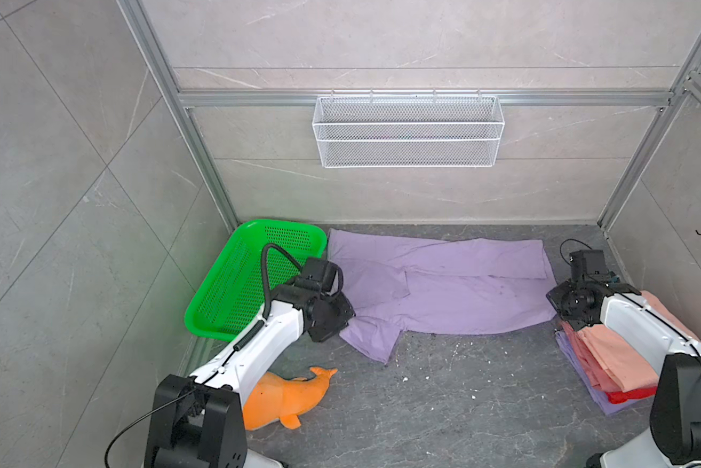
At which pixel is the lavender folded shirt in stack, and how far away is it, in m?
(611, 411), 0.858 m
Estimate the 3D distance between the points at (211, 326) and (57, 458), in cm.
38.9
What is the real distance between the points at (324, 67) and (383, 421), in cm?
80.4
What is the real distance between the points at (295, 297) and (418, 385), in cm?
42.0
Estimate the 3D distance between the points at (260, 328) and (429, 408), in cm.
47.8
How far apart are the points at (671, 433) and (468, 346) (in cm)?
52.4
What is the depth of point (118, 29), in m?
0.780
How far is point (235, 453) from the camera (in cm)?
45.4
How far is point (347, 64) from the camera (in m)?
0.883
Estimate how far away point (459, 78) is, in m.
0.910
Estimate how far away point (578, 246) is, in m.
1.179
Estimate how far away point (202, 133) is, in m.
1.014
